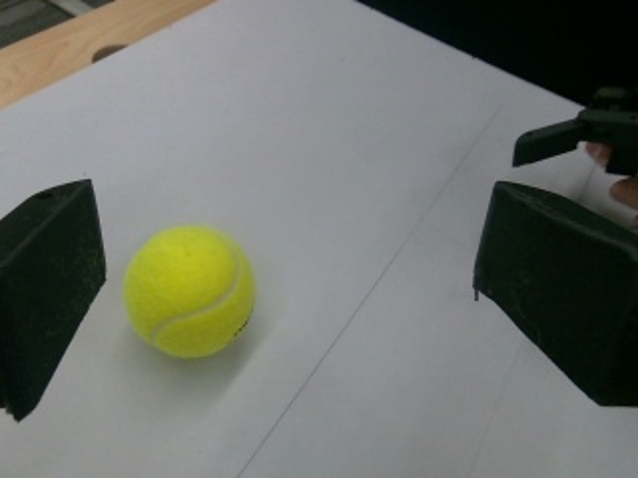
The loose tennis ball at (x=190, y=289) has a width of 62 mm.
From the lens, the loose tennis ball at (x=190, y=289) is about 193 mm away.
